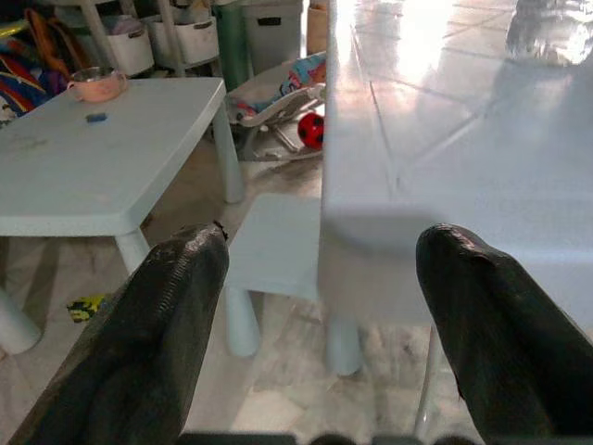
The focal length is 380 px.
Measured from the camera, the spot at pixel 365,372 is 32.8 inches away.
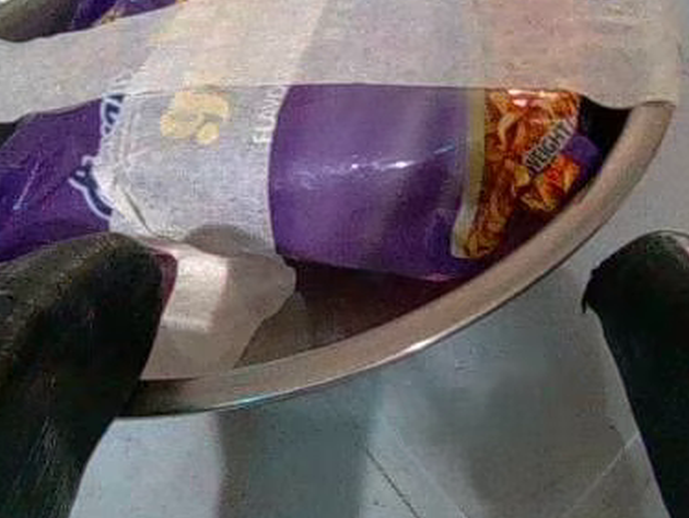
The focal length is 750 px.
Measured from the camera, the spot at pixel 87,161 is 5.0 inches away.
